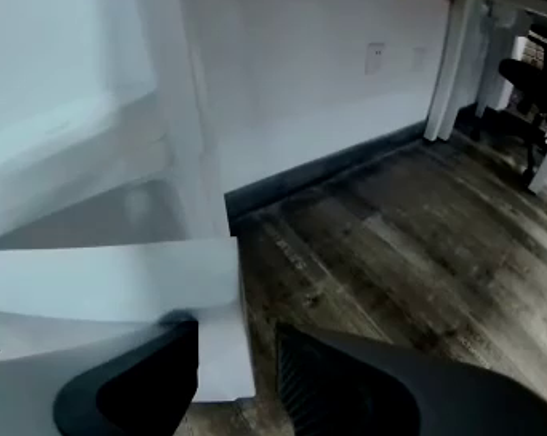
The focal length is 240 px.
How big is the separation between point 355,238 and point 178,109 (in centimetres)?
57.9

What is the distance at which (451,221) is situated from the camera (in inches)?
27.09

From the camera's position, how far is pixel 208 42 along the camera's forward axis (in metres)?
0.372

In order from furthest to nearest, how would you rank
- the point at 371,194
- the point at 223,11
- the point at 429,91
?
the point at 429,91 → the point at 371,194 → the point at 223,11

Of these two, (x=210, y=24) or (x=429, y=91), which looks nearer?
(x=210, y=24)

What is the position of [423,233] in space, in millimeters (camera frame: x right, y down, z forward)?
(428, 50, 651)

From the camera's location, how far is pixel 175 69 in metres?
0.129

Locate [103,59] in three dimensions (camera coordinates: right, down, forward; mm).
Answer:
(-111, -105, 116)

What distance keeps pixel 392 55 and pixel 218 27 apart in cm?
58.4

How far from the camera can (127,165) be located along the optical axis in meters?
0.134

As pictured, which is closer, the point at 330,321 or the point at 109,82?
the point at 109,82

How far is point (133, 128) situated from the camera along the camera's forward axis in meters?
0.128

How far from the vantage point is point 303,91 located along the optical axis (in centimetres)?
55.4

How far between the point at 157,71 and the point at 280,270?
497mm

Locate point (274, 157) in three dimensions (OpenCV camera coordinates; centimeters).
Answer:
(0.4, -16.1, 62.9)

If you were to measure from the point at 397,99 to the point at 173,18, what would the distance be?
908 mm

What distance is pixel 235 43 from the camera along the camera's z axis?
15.76 inches

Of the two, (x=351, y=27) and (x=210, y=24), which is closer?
(x=210, y=24)

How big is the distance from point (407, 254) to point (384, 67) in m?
0.565

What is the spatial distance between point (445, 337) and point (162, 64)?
650mm

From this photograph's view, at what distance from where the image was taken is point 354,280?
548 millimetres

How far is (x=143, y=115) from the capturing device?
130mm

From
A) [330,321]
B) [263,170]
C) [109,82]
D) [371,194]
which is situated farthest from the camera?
[371,194]
